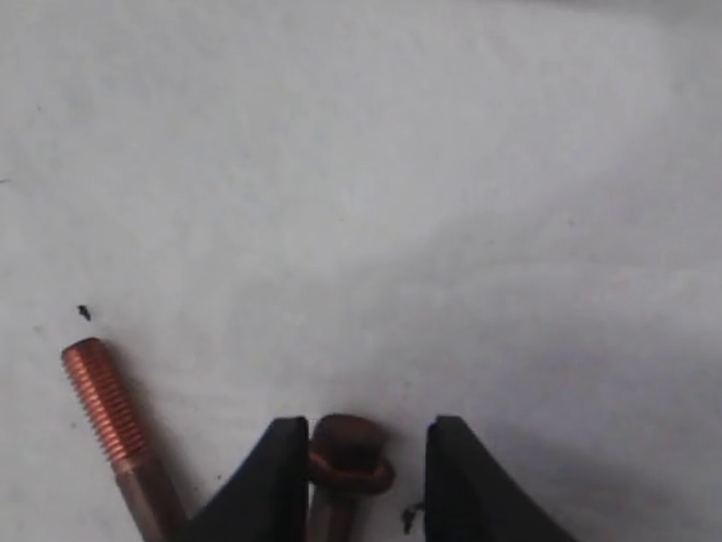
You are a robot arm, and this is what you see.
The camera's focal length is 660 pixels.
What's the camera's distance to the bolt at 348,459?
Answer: 130 mm
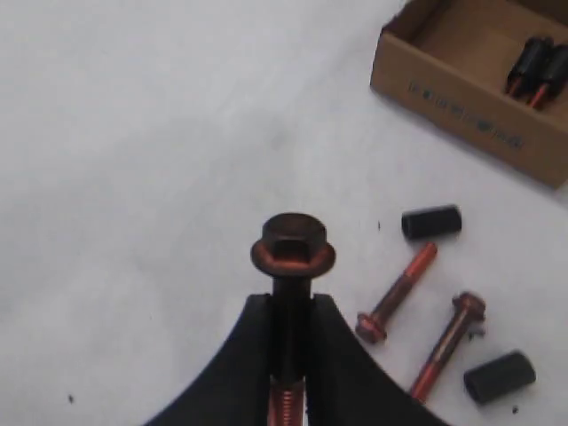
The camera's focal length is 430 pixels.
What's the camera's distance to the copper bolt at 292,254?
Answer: 95 mm
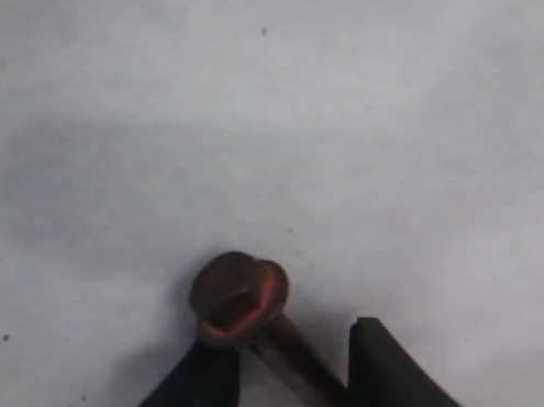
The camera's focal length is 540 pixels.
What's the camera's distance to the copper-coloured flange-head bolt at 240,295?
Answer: 102 mm
